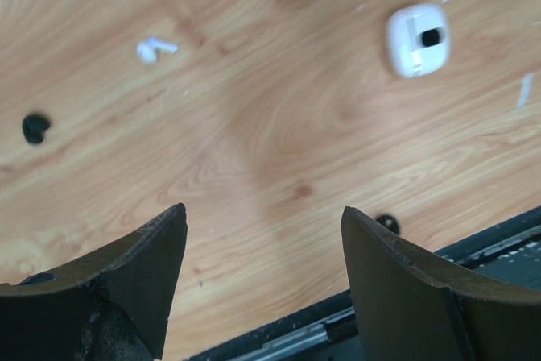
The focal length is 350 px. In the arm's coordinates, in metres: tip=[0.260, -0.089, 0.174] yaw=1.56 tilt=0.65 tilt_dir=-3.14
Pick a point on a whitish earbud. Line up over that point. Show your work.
Whitish earbud: pixel (153, 51)
Spot straight below the gripper: (266, 148)
Gap right in the image: about -0.094 m
Gap up in the image: about 0.080 m
Image right, in the arm's axes = (cos(yaw), sin(yaw)) = (cos(1.56), sin(1.56)) = (0.011, 1.000)
Image up, in the arm's axes = (-sin(yaw), cos(yaw)) = (-1.000, 0.011)
Move = gap right * image right + gap up * image up = -0.094 * (0.011, 1.000) + 0.080 * (-1.000, 0.011) = (-0.081, -0.093) m
Goal = tip + move = (0.260, -0.089) + (-0.081, -0.093) = (0.179, -0.182) m
Distance to move = sqrt((-0.081)^2 + (-0.093)^2) = 0.123 m
Lined up to begin with (within 0.02 m)? 0.123 >= 0.02, so no
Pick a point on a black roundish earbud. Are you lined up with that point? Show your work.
Black roundish earbud: pixel (36, 128)
Spot straight below the gripper: (266, 148)
Gap right in the image: about -0.198 m
Gap up in the image: about 0.016 m
Image right, in the arm's axes = (cos(yaw), sin(yaw)) = (cos(1.56), sin(1.56)) = (0.011, 1.000)
Image up, in the arm's axes = (-sin(yaw), cos(yaw)) = (-1.000, 0.011)
Move = gap right * image right + gap up * image up = -0.198 * (0.011, 1.000) + 0.016 * (-1.000, 0.011) = (-0.018, -0.198) m
Goal = tip + move = (0.260, -0.089) + (-0.018, -0.198) = (0.242, -0.287) m
Distance to move = sqrt((-0.018)^2 + (-0.198)^2) = 0.199 m
Lined up (within 0.02 m)? 0.199 >= 0.02, so no
